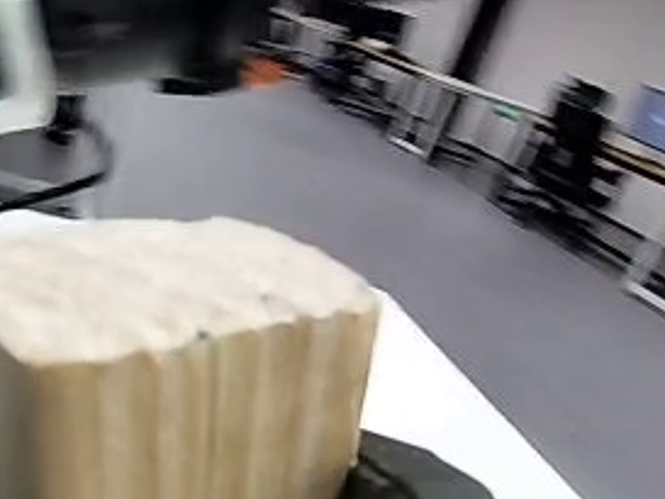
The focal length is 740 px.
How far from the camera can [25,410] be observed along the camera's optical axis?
5.6cm

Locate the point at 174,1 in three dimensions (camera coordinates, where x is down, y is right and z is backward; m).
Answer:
(-0.064, -0.042, -0.204)

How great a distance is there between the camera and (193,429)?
64 millimetres

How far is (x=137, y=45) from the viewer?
205 mm

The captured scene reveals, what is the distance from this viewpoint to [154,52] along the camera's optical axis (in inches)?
8.28

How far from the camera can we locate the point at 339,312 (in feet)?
0.240

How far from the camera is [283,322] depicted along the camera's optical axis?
0.069m

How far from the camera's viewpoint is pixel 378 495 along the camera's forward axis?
7.5 centimetres

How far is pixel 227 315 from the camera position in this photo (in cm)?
6.8

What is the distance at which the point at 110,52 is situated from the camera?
0.661 feet
